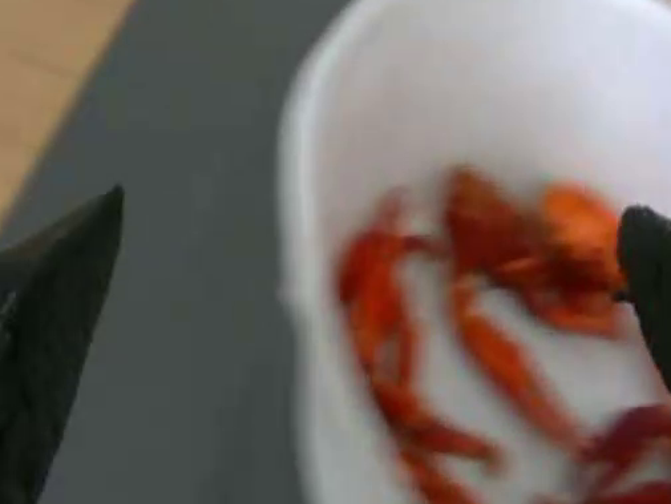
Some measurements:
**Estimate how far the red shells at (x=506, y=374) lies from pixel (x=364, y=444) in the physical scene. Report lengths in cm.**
Approx. 12.3 centimetres.

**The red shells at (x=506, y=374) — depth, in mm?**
Approx. 255 millimetres.

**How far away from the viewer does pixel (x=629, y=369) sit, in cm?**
Approx. 27.3 centimetres.

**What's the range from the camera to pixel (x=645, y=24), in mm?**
Approx. 270 millimetres.

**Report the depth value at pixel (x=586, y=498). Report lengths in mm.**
Approx. 241 millimetres.

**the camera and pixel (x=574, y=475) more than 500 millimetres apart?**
Nope.

